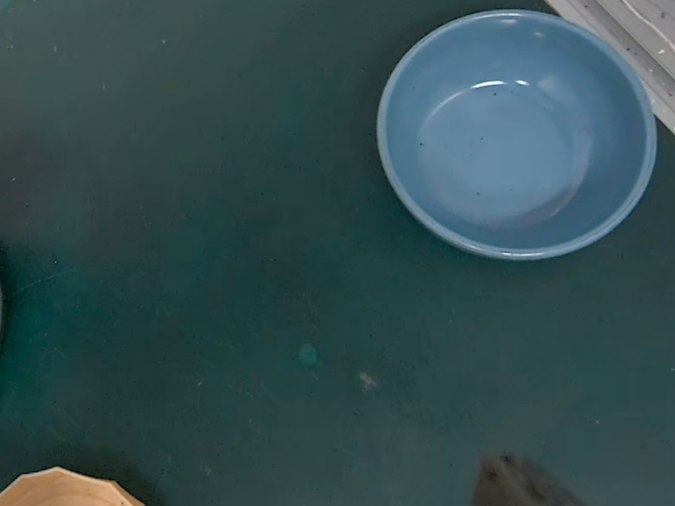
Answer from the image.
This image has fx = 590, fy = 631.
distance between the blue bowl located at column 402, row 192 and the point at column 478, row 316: 2.8 inches
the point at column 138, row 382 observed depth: 13.1 inches
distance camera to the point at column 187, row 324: 13.4 inches
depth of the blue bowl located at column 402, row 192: 12.5 inches
